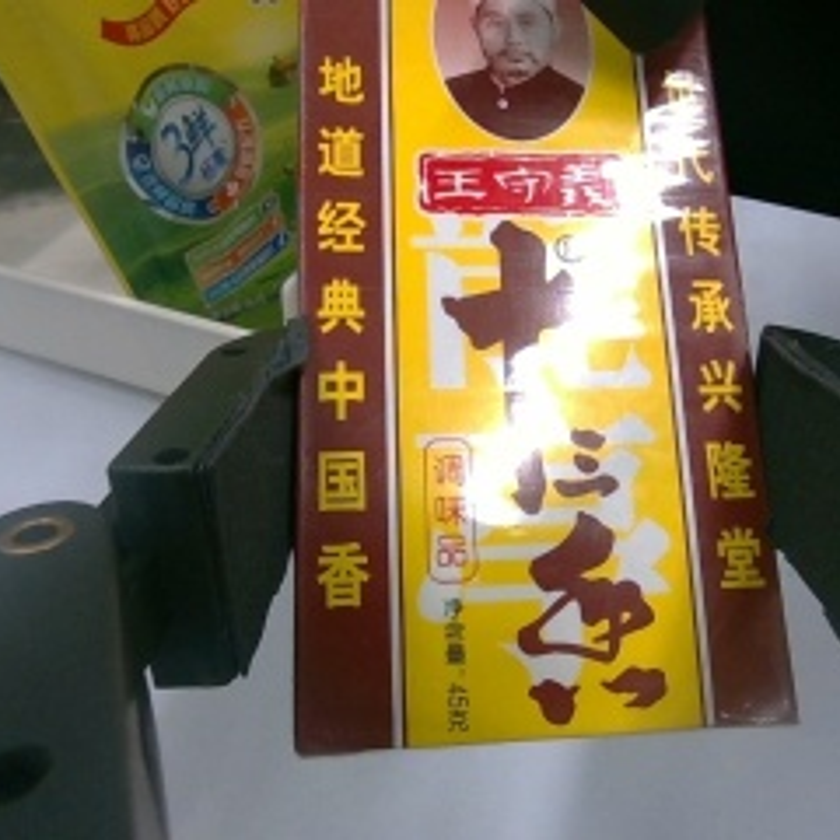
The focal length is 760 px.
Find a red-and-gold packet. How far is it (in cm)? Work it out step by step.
Position in the image: (537, 586)
Opposite edges: (305, 378), (748, 348)
Apparent size = sqrt((748 - 305)^2 + (378 - 348)^2) = 444 px
Physical size: about 5.2 cm
Distance = focal length * physical size / apparent size = 760 * 5.2 / 444 = 8.9 cm
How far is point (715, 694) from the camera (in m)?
0.08
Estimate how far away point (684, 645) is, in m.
0.08
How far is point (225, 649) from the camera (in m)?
0.07
